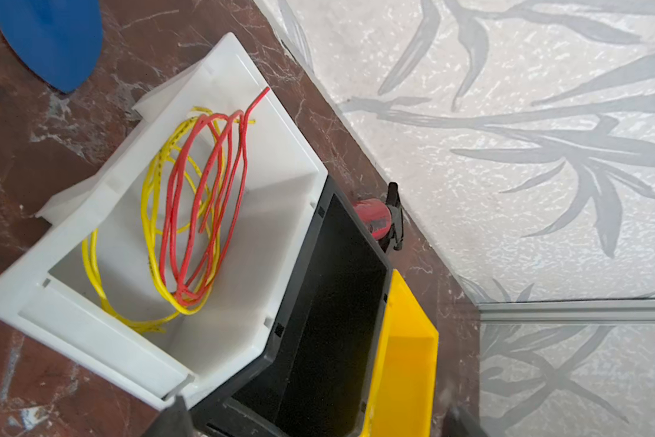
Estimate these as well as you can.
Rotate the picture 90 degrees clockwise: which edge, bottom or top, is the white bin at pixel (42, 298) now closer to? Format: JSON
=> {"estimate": "top"}
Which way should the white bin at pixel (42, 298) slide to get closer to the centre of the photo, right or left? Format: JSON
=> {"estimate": "right"}
